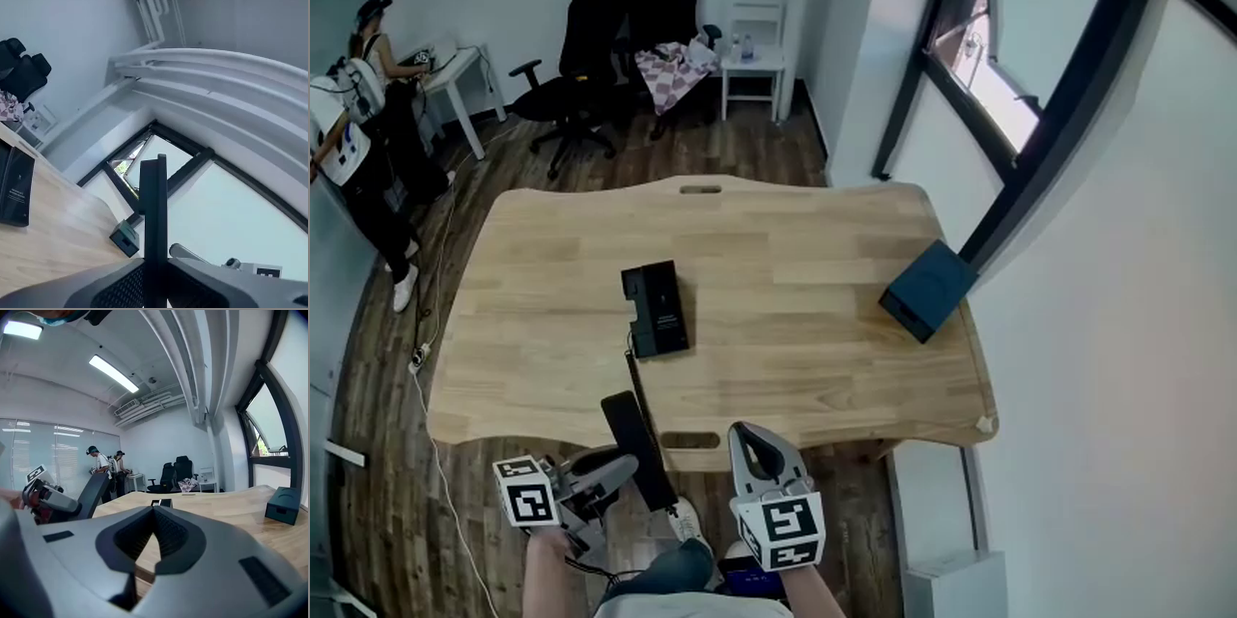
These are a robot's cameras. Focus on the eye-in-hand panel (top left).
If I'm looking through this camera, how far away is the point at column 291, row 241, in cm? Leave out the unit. 74.6
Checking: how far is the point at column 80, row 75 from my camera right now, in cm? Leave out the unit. 219.8
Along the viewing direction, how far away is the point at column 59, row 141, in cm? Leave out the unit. 221.5
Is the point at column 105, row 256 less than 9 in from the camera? No
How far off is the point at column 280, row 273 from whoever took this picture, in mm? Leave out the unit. 133
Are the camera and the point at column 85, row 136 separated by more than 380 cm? No
